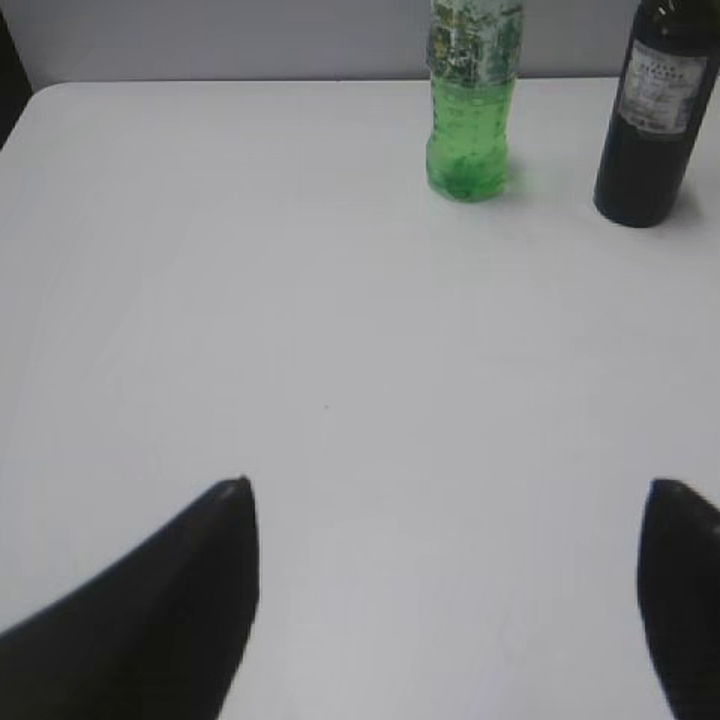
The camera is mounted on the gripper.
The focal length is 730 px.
Tell me the gap between the fingertips and the wine bottle near column 659, row 105. Report lengths in cm. Roughly is fine. Approx. 39 cm
